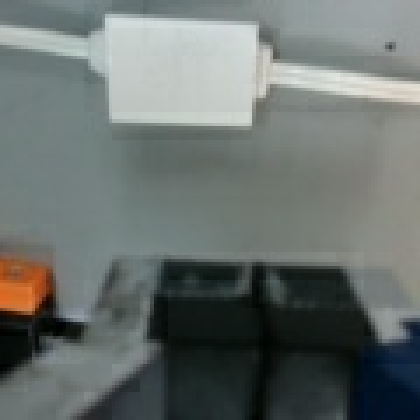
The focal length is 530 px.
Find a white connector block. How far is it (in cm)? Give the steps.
Pixel: (162, 71)
Edges: (106, 70), (257, 70)
Apparent size = 257 - 106 = 151 px
Actual size ≈ 4.5 cm
Distance from the camera = focal length * actual size / apparent size = 530 * 4.5 / 151 = 15.8 cm
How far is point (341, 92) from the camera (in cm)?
17.0
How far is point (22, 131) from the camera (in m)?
0.200
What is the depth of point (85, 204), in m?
0.210
